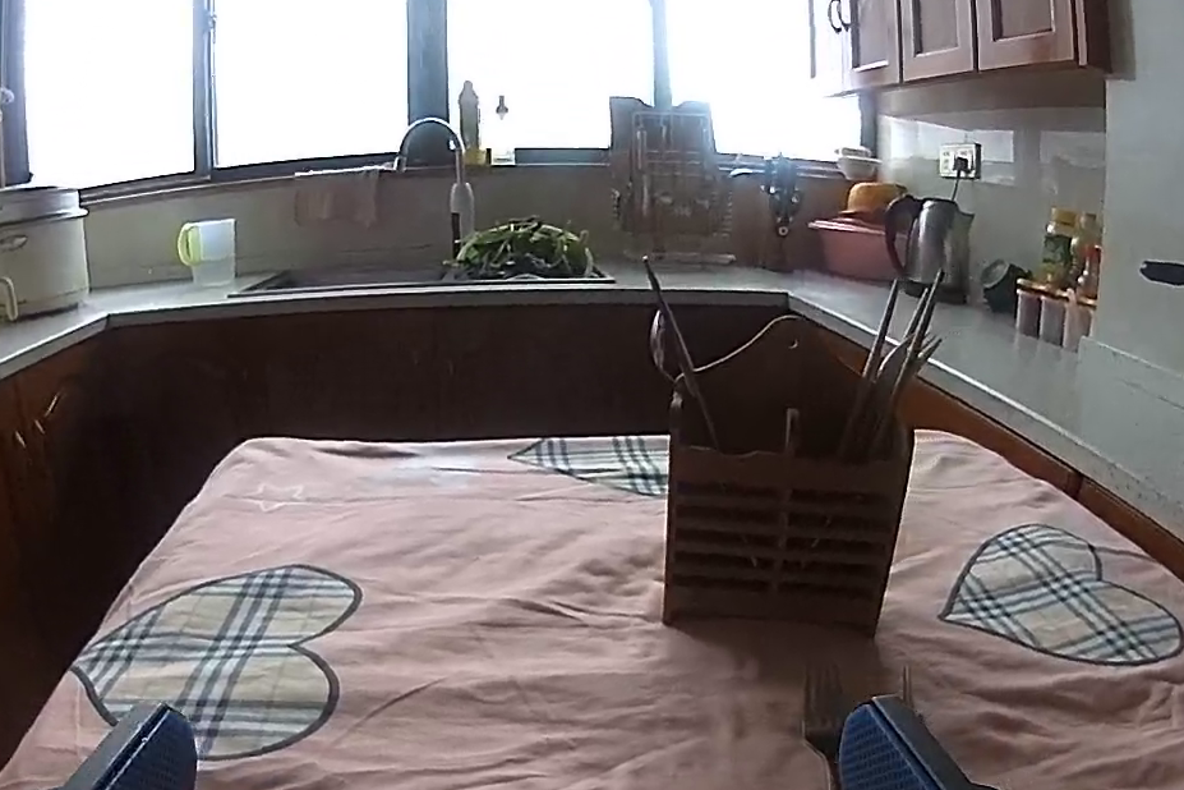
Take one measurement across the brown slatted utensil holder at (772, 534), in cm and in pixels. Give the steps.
Physical span ≈ 18.8 cm
Edge pixels: (781, 618), (796, 319)
Span in the image = √((796 - 781)² + (618 - 319)²) = 299 px
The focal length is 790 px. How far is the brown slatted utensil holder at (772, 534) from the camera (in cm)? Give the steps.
Distance from the camera = focal length × physical span / span in the image = 790 × 18.8 / 299 = 49.7 cm
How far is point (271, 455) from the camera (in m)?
0.77
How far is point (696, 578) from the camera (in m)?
0.48
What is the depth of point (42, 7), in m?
1.86
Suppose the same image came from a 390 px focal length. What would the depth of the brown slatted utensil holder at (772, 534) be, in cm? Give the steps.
Distance from the camera = focal length × physical span / span in the image = 390 × 18.8 / 299 = 24.5 cm
